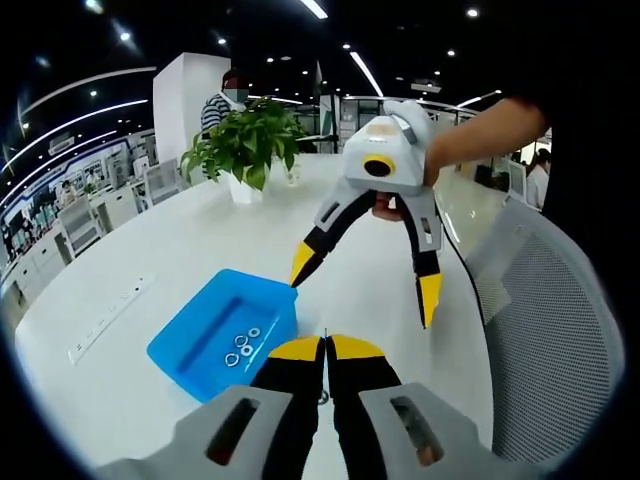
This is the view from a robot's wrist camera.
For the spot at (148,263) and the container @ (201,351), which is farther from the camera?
the spot at (148,263)
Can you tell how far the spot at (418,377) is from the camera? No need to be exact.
18 centimeters
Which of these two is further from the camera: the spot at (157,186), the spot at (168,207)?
the spot at (157,186)
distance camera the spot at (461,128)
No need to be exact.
20 centimeters
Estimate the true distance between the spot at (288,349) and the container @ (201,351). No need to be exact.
20 centimeters
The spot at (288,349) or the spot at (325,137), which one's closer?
the spot at (288,349)
